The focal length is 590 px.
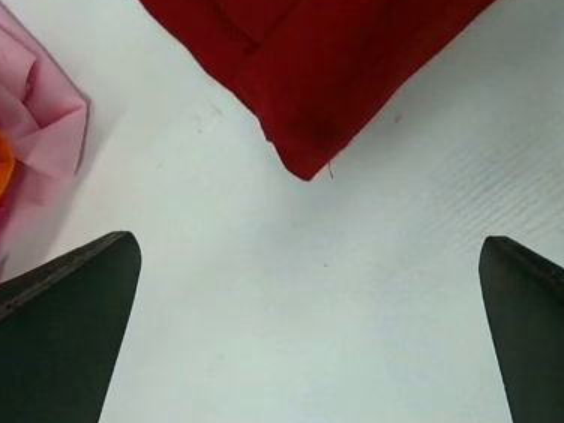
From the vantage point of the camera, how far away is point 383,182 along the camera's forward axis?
22.9 centimetres

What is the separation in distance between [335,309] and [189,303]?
76 mm

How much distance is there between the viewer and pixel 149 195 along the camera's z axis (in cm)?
27.6

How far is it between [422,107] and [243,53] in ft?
0.234

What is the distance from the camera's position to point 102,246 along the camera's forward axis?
13.7cm

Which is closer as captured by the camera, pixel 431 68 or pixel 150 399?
pixel 431 68

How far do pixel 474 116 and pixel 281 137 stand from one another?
0.237 ft

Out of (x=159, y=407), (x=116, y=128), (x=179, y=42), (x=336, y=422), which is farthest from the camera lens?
(x=159, y=407)

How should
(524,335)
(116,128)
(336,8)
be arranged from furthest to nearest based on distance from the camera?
(116,128) > (336,8) > (524,335)

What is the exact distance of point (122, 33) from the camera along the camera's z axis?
0.801ft

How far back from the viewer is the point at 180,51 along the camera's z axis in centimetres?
23.8

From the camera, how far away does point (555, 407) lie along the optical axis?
0.335ft

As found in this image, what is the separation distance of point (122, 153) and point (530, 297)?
0.669 ft

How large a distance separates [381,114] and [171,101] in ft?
0.296

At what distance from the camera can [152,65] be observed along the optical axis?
246mm

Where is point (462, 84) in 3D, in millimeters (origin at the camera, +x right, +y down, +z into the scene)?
(64, -45, 201)

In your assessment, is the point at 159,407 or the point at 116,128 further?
the point at 159,407

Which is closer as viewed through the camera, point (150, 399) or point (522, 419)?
point (522, 419)

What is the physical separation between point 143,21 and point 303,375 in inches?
7.00

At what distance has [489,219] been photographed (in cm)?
22.0

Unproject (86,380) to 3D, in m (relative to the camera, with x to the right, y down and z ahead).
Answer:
(-0.040, 0.035, 0.127)

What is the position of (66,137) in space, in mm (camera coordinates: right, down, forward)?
(-94, -33, 263)

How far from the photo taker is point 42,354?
0.352ft
